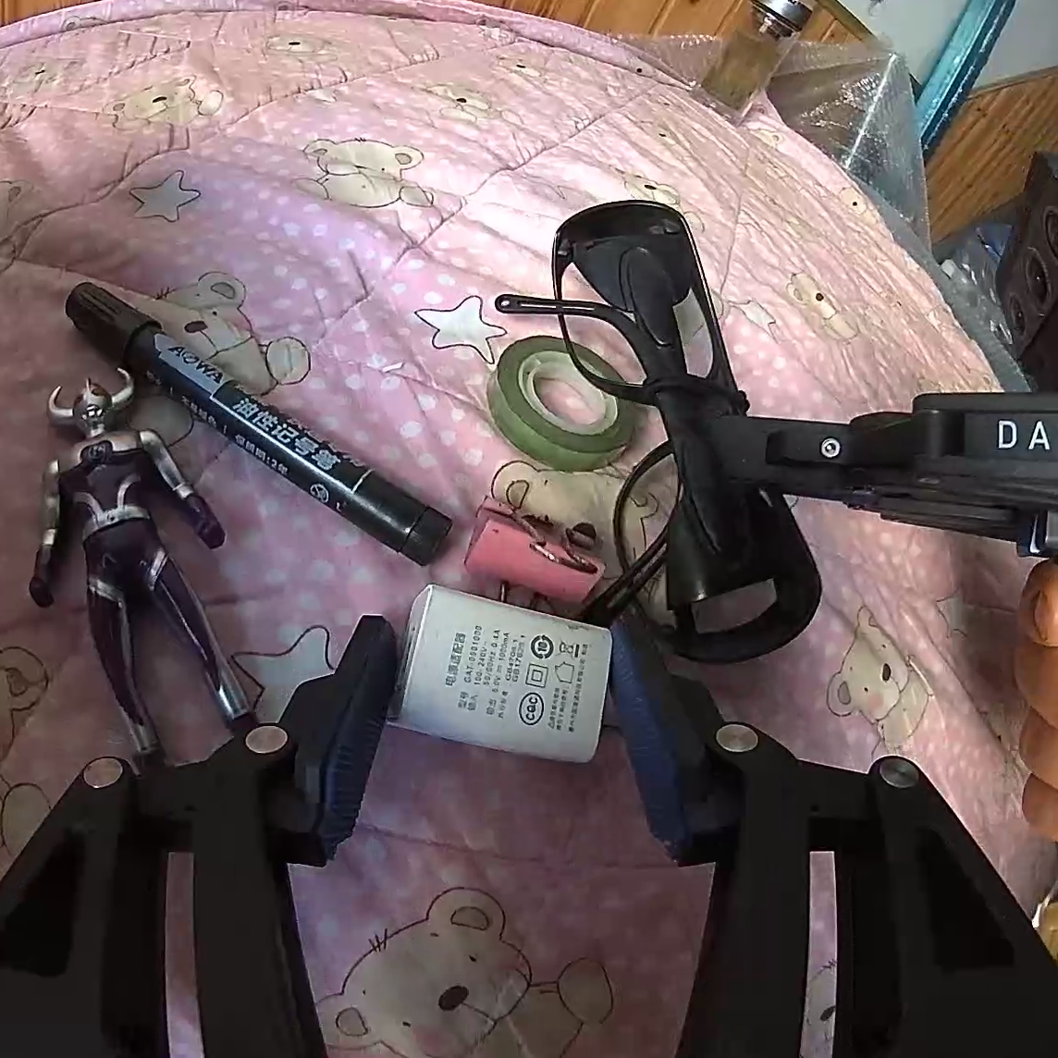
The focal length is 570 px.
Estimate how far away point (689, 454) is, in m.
0.144
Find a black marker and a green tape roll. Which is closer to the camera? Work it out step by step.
Black marker: at (117, 329), depth: about 12.9 cm
Green tape roll: at (570, 446), depth: about 16.8 cm
Depths: 12.9 < 16.8
Answer: black marker
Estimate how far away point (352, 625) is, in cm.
12.5
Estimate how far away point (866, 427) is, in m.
0.121
